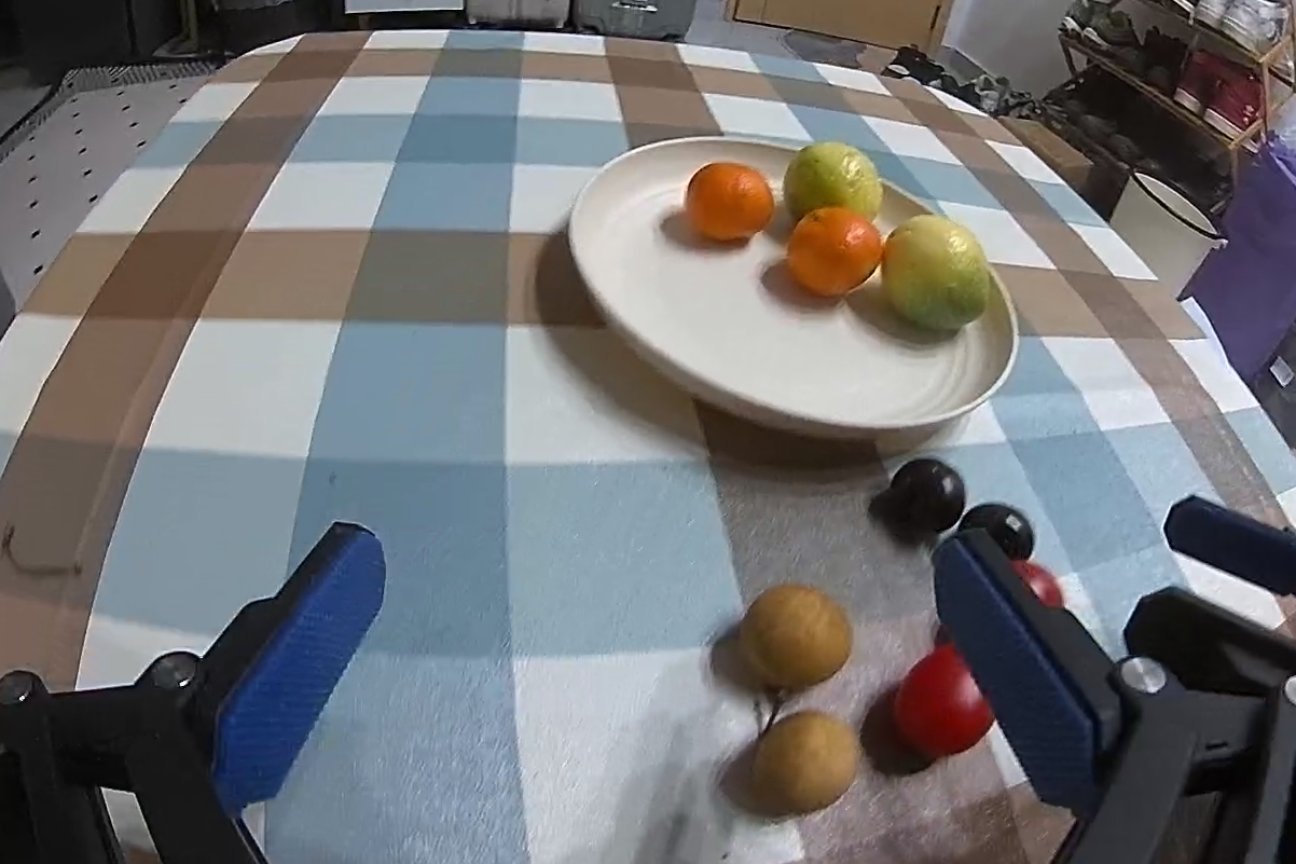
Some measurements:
Prompt: In a NumPy image array indexed as img[row, col] with row 0 at the top, is the row index of the big orange near (829, 254) larger than that of the dark purple fruit near (1015, 521)?
Response: No.

Prompt: A card covers exactly one half of the image, right or left. Which half must it be if the dark purple fruit near (1015, 521) is hidden?
Response: Right.

Prompt: Sliding a ruler held flat across the picture from its top edge downward, which of the big orange near (829, 254) or the dark purple fruit near (1015, 521) does the ruler reach first?
Response: The big orange.

